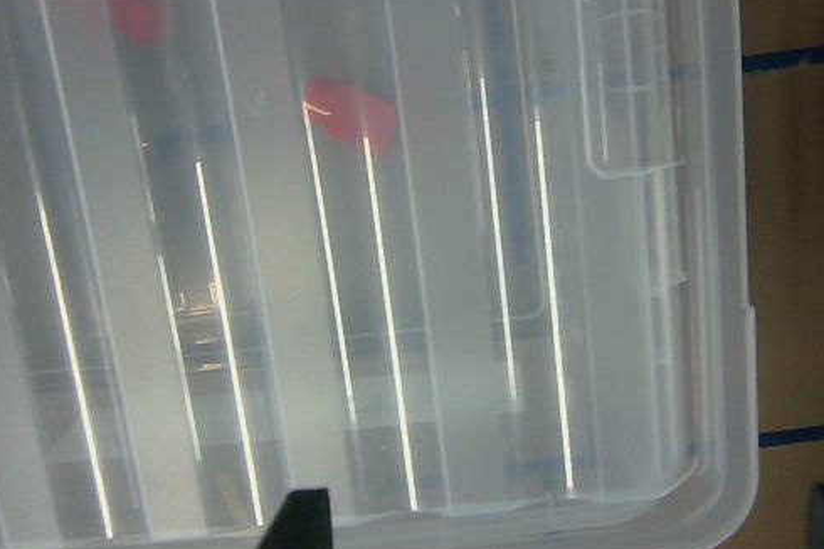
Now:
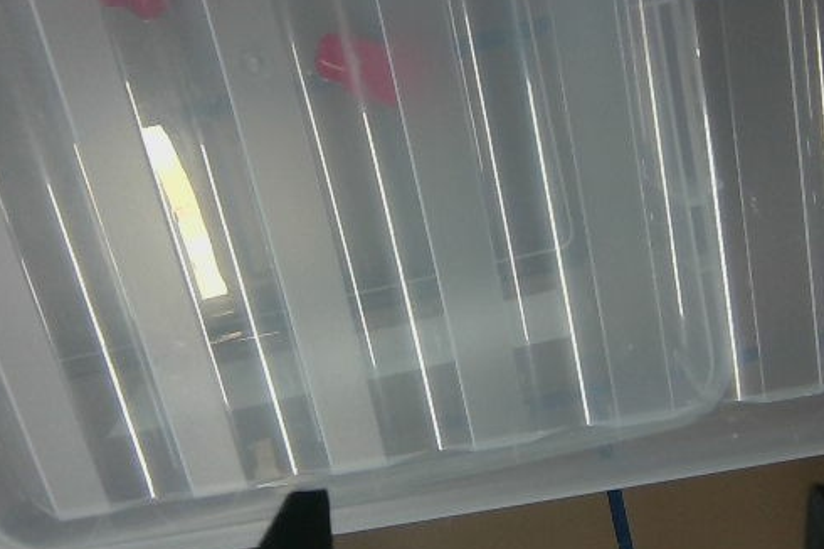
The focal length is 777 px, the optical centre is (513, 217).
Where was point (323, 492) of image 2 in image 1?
on the gripper
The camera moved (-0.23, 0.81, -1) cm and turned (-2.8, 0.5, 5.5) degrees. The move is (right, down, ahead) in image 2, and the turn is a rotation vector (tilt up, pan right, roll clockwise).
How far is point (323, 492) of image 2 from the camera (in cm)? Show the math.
Match in image 1: it moves with the camera, so can't triangulate
Estimated depth ~ 14.4 cm
